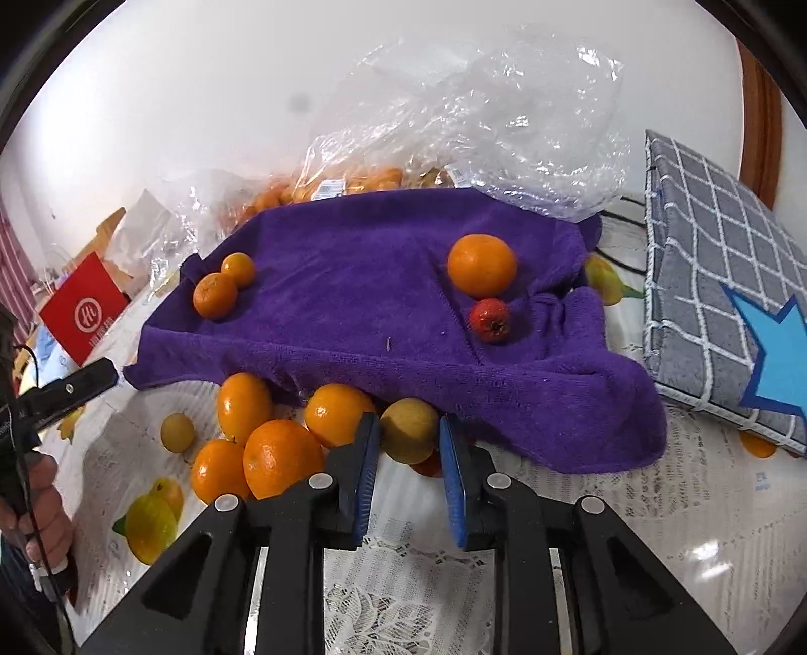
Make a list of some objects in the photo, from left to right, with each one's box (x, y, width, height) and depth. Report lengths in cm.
clear plastic bag: [106, 170, 165, 120]; 34.3 cm
purple towel: [125, 189, 540, 284]; 22.5 cm
orange fruit: [190, 439, 60, 65]; 11.4 cm
orange fruit: [193, 273, 45, 47]; 22.1 cm
orange fruit: [217, 372, 56, 75]; 14.3 cm
orange fruit: [221, 252, 35, 38]; 24.5 cm
orange fruit: [243, 419, 82, 80]; 11.2 cm
orange fruit: [253, 189, 27, 23]; 40.0 cm
orange fruit: [278, 184, 16, 21]; 41.1 cm
clear plastic bag: [291, 26, 337, 196]; 22.8 cm
orange fruit: [304, 383, 71, 65]; 12.8 cm
orange fruit: [447, 234, 70, 66]; 17.5 cm

